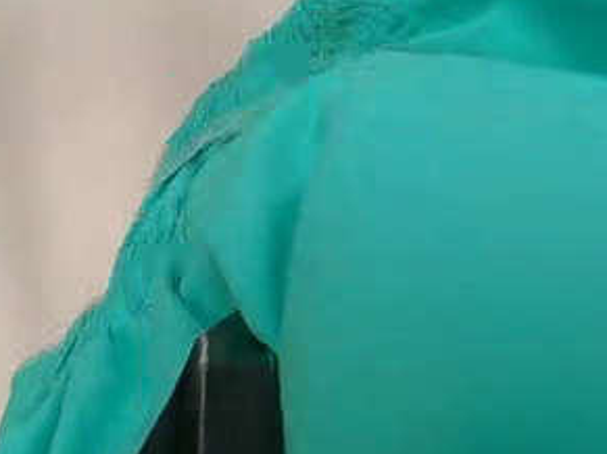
further back: the surface at [245, 265] or the surface at [209, 402] - The surface at [245, 265].
lens-to-surface at [136, 342] distance - 0.123 m.
distance from the surface at [209, 402] to the surface at [245, 265] - 0.023 m.
the surface at [247, 278] distance to camera - 0.090 m.
